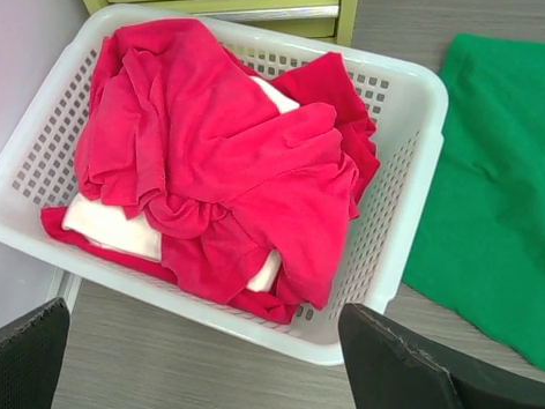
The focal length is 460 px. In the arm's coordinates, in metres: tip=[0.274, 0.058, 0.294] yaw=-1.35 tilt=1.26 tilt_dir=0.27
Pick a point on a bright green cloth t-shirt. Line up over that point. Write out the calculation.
Bright green cloth t-shirt: pixel (498, 257)
Where the gripper would land: (258, 390)
Gap right in the image ~ 0.224 m
Gap up in the image ~ 0.112 m
Image right, in the arm's axes = (cos(yaw), sin(yaw)) = (cos(-1.35), sin(-1.35)) = (0.219, -0.976)
Image up, in the arm's axes = (-sin(yaw), cos(yaw)) = (0.976, 0.219)
Move = gap right * image right + gap up * image up = 0.224 * (0.219, -0.976) + 0.112 * (0.976, 0.219) = (0.158, -0.194) m
Target = tip + move = (0.274, 0.058) + (0.158, -0.194) = (0.432, -0.136) m
Length of the move = sqrt(0.158**2 + (-0.194)**2) = 0.250 m
Lined up to begin with (within 0.02 m)? 0.250 >= 0.02, so no
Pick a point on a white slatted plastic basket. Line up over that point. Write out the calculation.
White slatted plastic basket: pixel (405, 96)
Where the gripper would land: (258, 390)
Gap right in the image ~ 0.140 m
Gap up in the image ~ 0.230 m
Image right, in the arm's axes = (cos(yaw), sin(yaw)) = (cos(-1.35), sin(-1.35)) = (0.219, -0.976)
Image up, in the arm's axes = (-sin(yaw), cos(yaw)) = (0.976, 0.219)
Move = gap right * image right + gap up * image up = 0.140 * (0.219, -0.976) + 0.230 * (0.976, 0.219) = (0.255, -0.086) m
Target = tip + move = (0.274, 0.058) + (0.255, -0.086) = (0.529, -0.028) m
Length of the move = sqrt(0.255**2 + (-0.086)**2) = 0.269 m
Lined up to begin with (within 0.02 m)? 0.269 >= 0.02, so no
